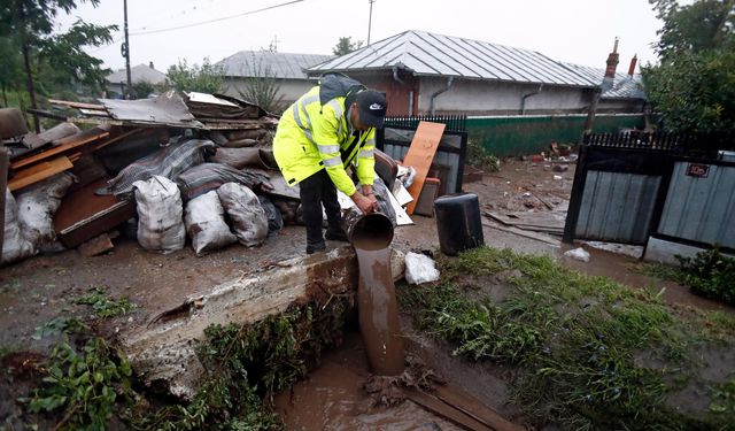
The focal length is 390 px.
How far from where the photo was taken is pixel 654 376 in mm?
2500

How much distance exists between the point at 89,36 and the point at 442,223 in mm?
14946

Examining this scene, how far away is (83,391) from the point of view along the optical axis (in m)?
2.06

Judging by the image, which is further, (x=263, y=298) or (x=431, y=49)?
(x=431, y=49)

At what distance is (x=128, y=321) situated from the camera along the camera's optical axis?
8.93 ft

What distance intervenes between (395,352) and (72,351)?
6.98 feet

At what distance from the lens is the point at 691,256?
13.8ft

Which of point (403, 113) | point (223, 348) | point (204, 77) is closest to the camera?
point (223, 348)

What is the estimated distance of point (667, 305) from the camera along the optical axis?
3.10 m

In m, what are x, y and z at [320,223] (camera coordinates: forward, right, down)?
(3.52, -0.42, 0.07)

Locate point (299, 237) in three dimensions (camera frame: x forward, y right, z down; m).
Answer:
(4.36, -0.77, 0.25)

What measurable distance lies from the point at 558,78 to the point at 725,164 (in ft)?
40.8

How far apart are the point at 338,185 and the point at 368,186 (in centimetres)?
50

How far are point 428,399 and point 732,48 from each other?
19.7 feet

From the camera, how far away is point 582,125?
1499 centimetres

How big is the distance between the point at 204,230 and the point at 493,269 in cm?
275

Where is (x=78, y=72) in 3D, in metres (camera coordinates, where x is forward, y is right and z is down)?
(13.43, -9.99, -4.93)

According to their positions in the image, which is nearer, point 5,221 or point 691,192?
point 5,221

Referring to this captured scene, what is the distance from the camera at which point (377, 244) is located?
3330mm

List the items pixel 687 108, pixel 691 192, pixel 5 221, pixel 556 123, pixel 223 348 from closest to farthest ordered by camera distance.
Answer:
pixel 223 348, pixel 5 221, pixel 691 192, pixel 687 108, pixel 556 123

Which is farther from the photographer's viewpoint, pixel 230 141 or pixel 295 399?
pixel 230 141

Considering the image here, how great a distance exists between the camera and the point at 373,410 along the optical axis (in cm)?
289

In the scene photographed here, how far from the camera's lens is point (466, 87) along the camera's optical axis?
37.3 feet
